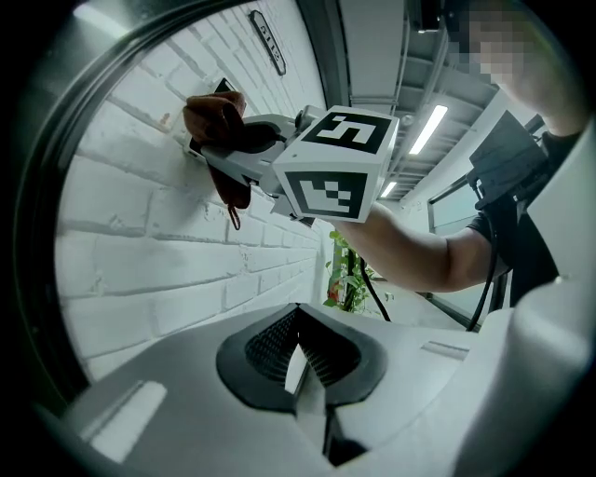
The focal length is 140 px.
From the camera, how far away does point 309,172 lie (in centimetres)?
8.1

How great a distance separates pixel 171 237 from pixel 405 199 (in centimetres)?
596.2

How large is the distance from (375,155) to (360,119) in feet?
0.15

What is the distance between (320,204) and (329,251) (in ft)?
6.08

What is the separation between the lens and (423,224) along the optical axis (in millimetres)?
3358

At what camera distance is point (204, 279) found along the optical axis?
193 millimetres

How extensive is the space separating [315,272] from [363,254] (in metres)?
1.01

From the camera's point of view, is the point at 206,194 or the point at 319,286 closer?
the point at 206,194

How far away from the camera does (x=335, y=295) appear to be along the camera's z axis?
1.53 meters

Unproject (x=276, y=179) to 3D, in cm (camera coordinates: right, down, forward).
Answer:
(-1.9, -4.9, 11.3)

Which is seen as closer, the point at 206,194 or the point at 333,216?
the point at 333,216

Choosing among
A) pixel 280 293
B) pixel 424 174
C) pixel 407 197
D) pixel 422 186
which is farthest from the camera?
pixel 407 197

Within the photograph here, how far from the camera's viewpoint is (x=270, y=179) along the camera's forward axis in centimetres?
11.3

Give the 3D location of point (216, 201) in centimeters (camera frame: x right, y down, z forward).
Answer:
(-13.5, -5.9, 21.0)

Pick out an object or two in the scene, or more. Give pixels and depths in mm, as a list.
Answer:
- cloth [219,125]: 96 mm

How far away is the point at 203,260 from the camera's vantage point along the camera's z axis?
0.631ft

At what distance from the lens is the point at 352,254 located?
1395mm

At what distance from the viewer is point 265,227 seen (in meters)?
0.37
